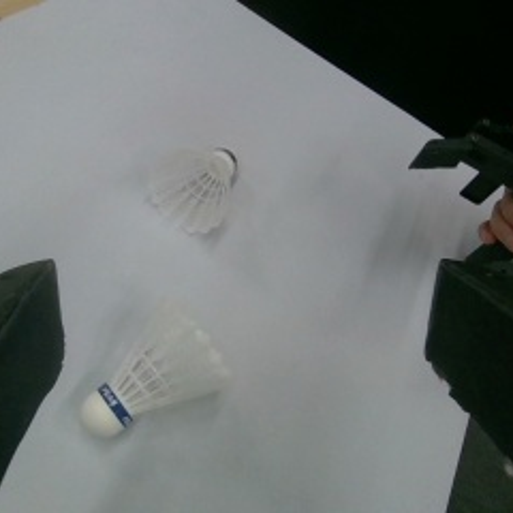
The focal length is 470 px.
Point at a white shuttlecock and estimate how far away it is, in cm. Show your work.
Position in the image: (172, 370)
Edge pixels: (124, 429), (202, 332)
Apparent span = √((202 − 124)² + (429 − 332)²) = 124 px
Actual span ≈ 6.8 cm
Distance from the camera = focal length × actual span / apparent span = 470 × 6.8 / 124 = 25.8 cm
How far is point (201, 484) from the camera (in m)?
0.26
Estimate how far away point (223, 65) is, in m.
0.46
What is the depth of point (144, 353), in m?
0.25
